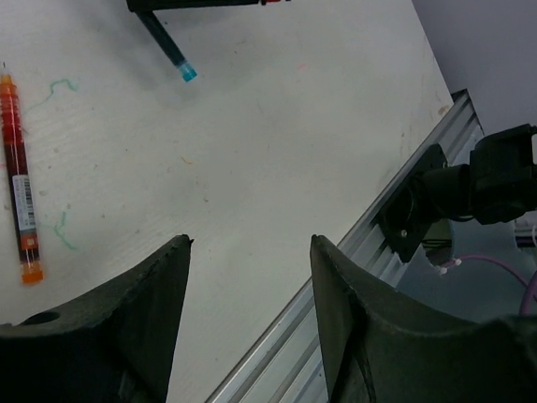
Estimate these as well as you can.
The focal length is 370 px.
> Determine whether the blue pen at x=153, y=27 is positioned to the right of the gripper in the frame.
no
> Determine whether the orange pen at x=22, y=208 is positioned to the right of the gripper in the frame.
no
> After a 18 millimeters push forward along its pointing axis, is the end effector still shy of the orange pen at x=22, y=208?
yes
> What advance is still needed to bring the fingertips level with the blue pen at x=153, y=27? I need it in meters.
about 0.147 meters
